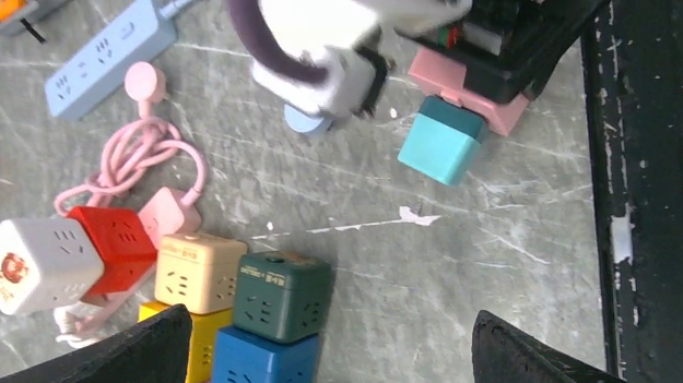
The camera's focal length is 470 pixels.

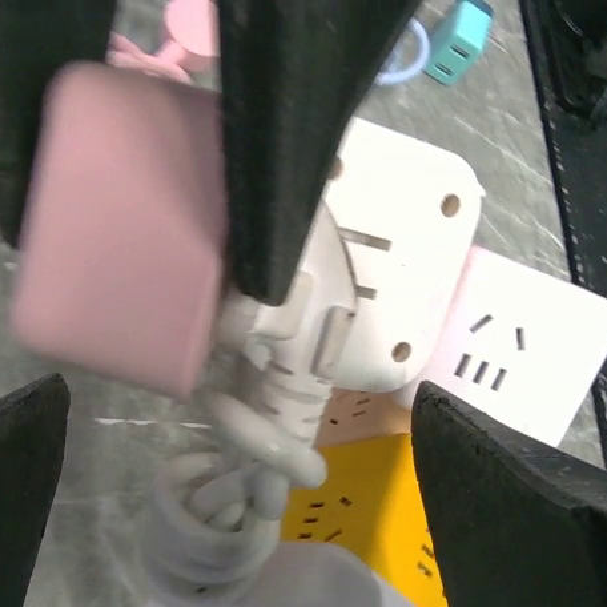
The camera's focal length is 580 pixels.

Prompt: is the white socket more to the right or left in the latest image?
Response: Right.

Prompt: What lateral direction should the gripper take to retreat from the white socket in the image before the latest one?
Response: Right.

